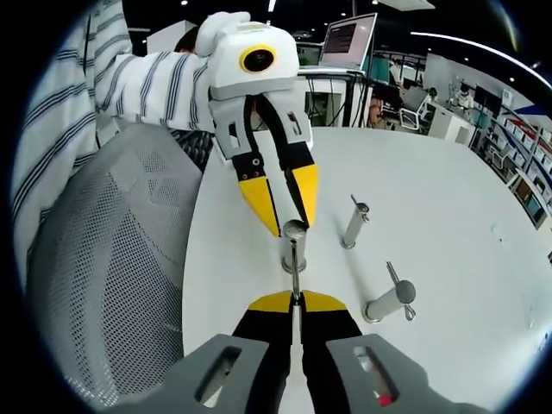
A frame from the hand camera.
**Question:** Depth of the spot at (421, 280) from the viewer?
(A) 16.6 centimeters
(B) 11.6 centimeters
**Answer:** A

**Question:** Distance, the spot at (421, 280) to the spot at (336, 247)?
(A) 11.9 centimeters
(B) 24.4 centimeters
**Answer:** A

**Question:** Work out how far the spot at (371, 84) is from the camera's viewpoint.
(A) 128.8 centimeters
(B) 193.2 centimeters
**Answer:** A

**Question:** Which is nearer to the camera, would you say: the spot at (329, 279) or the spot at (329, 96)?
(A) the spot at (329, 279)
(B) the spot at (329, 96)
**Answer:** A

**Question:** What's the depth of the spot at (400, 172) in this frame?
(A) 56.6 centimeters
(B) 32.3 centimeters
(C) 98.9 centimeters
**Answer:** B

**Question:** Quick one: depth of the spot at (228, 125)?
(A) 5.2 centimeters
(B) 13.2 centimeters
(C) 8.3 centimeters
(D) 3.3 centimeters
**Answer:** B

